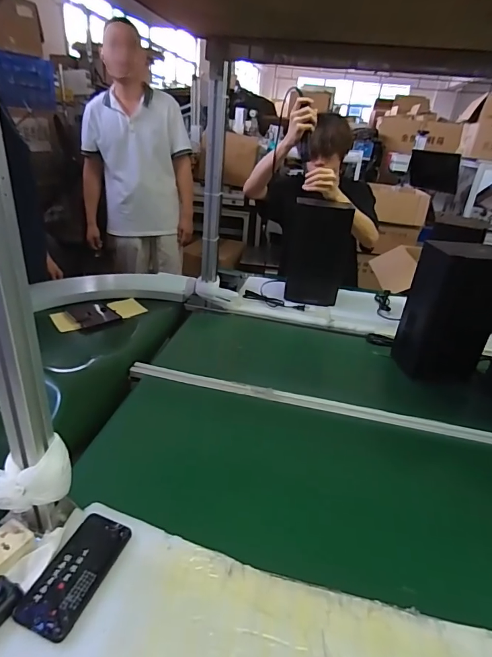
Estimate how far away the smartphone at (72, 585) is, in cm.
53.7
